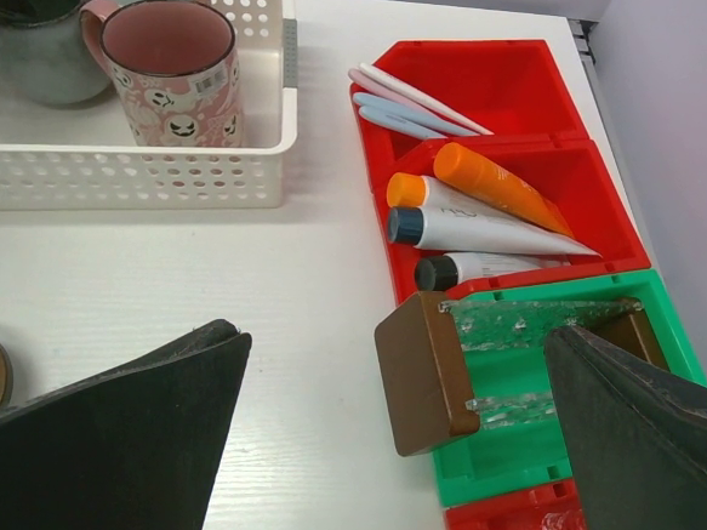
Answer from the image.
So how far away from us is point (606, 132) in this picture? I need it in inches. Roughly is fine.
It's 22 inches away.

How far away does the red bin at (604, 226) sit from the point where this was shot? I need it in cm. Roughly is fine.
40 centimetres, roughly.

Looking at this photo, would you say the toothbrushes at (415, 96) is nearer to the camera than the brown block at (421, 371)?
no

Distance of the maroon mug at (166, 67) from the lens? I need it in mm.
It's 353 millimetres away.

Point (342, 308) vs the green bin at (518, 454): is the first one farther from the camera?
yes

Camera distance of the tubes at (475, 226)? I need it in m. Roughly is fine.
Close to 0.38 metres.

